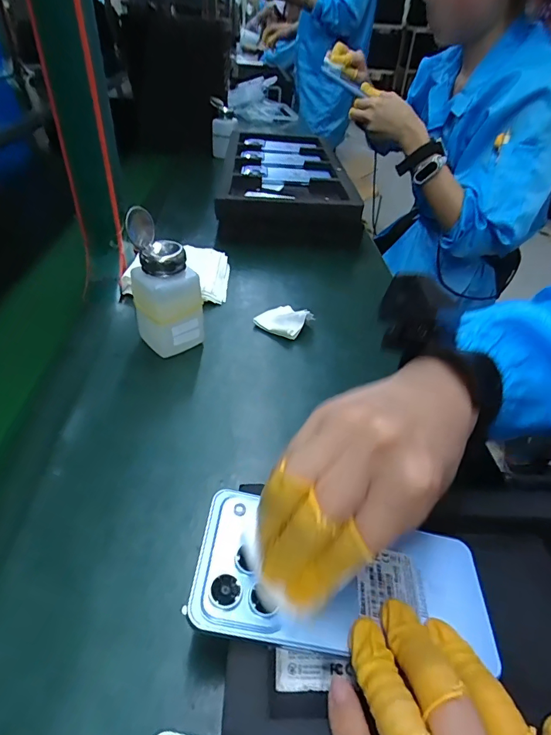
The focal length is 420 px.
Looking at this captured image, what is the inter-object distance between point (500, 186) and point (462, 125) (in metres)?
0.120

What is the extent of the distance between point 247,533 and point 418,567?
0.340 feet

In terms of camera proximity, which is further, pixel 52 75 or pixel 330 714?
pixel 52 75

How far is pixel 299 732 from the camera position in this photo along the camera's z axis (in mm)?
183

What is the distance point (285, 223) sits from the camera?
61.3 centimetres

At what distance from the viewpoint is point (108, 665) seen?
223 millimetres

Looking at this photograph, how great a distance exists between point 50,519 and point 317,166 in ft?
2.298

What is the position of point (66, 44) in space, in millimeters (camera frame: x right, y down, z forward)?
(-180, -278, 364)

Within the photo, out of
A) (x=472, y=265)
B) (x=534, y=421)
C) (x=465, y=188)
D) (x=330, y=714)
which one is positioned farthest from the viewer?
(x=472, y=265)

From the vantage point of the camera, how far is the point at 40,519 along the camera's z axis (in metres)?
0.277

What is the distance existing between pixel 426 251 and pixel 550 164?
0.832 feet

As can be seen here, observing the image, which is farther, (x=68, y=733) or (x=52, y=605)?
(x=52, y=605)

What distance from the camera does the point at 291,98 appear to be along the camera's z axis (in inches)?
60.09

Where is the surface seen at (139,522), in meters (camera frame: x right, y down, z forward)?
(-0.092, 0.104, 0.285)

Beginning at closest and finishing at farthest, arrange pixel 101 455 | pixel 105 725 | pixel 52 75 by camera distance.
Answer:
pixel 105 725, pixel 101 455, pixel 52 75

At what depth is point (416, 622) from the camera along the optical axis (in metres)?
0.210

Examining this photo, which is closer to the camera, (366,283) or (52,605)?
(52,605)

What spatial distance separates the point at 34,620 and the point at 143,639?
6.2cm

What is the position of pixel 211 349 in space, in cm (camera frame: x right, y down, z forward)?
(-6.6, -1.9, 43.9)

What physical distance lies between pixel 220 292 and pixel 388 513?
0.377m

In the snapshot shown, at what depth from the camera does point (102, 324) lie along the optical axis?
0.444m

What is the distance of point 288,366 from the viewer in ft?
1.404

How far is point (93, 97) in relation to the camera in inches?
15.15
